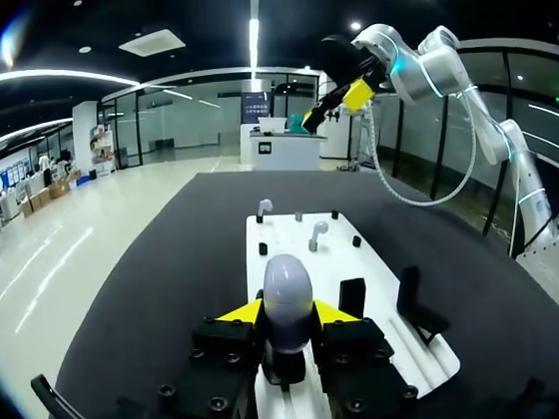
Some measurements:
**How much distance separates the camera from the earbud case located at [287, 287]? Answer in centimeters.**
8.8 centimeters.

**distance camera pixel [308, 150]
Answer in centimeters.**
251.7 centimeters.

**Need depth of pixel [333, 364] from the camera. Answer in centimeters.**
5.8 centimeters.

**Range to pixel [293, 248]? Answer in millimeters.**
253 millimeters.

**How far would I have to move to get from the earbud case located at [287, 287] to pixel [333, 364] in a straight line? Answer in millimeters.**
40 millimeters.

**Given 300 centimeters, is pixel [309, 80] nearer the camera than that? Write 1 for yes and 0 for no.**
0

